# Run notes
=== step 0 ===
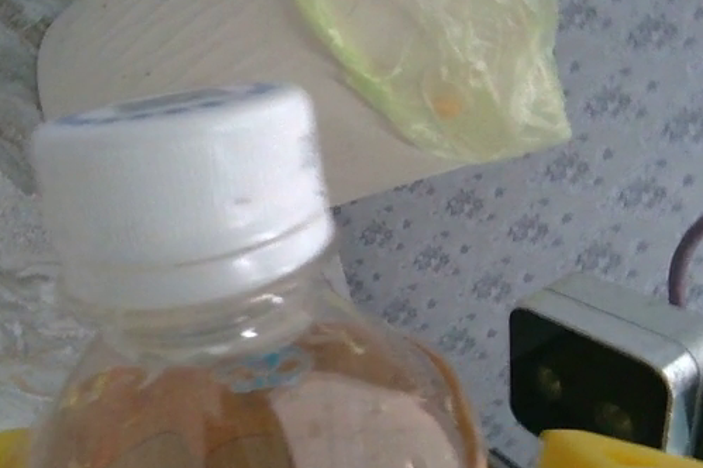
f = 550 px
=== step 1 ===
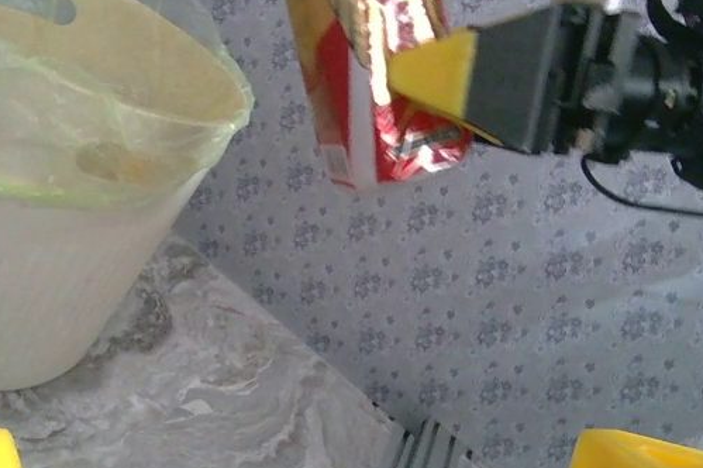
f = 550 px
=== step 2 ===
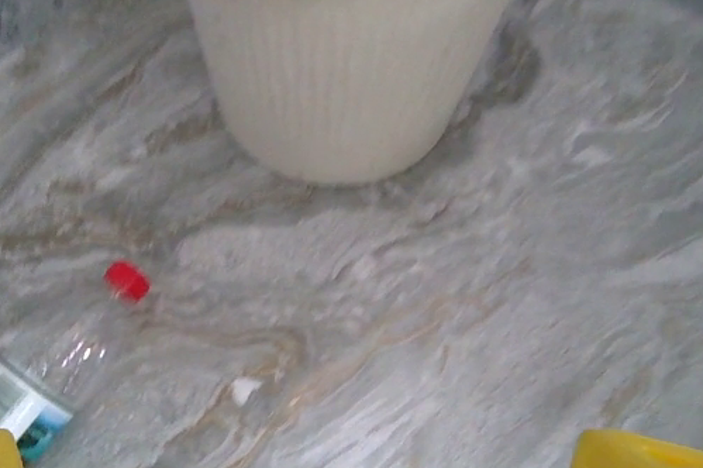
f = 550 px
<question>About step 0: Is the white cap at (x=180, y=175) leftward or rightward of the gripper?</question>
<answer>Left.</answer>
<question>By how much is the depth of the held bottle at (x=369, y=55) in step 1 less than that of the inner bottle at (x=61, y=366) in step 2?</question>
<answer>16.8 cm.</answer>
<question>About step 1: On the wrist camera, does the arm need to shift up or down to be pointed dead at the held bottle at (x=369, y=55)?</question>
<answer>Up.</answer>
